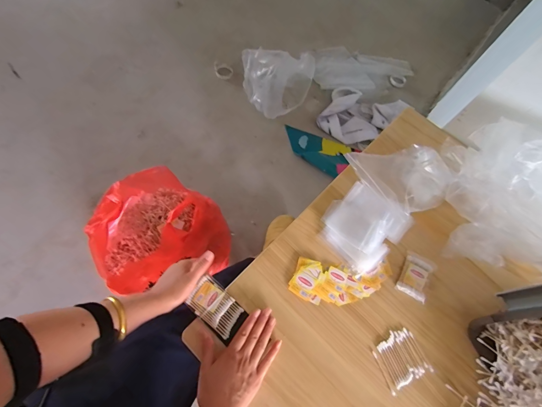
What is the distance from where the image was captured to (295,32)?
170.6 cm

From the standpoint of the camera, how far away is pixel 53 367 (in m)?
0.32

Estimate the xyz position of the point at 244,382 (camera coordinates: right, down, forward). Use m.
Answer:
(-0.041, 0.277, 0.443)

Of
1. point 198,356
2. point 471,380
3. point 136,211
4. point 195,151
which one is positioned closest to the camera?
point 198,356

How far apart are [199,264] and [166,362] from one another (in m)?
0.18

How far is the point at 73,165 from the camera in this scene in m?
1.23

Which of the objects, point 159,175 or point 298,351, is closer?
point 298,351

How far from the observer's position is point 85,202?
45.38 inches

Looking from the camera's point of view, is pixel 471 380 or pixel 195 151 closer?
pixel 471 380

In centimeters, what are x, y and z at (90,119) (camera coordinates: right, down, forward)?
(-79.6, -37.1, 128.1)

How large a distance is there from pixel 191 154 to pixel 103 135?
0.41 m

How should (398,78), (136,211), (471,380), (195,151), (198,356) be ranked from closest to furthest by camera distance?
(198,356) → (471,380) → (136,211) → (195,151) → (398,78)

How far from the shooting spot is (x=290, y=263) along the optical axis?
0.57m

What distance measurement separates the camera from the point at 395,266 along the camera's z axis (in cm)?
60.1

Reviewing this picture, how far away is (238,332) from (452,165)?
0.60m

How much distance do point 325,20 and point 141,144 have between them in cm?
145.6

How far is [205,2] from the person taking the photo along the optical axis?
1.66m

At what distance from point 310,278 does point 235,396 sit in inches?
9.02

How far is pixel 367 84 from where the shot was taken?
1.56 m

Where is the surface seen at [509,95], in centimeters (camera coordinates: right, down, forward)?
(51.9, -23.5, 63.5)

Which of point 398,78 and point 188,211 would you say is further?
point 398,78

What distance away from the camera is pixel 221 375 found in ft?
1.45

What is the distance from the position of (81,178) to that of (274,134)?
844 mm
